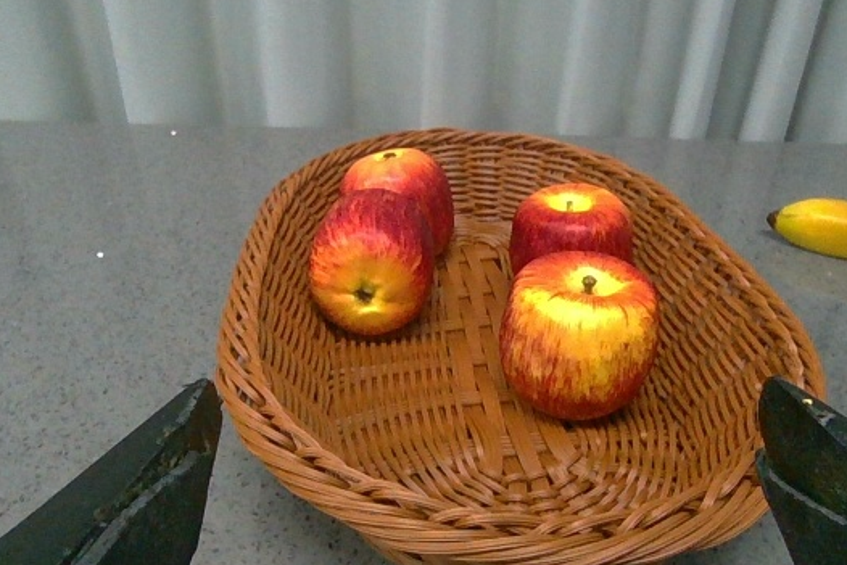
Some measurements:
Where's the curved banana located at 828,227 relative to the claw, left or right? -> right
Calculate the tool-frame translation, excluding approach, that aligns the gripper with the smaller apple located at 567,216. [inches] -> right 2.7 in, then down 3.2 in
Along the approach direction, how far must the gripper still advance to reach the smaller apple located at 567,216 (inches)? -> approximately 8.7 in
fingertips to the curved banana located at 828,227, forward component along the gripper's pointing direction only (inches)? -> approximately 12.4 in
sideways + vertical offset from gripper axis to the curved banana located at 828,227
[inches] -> right 10.8 in, then down 5.4 in
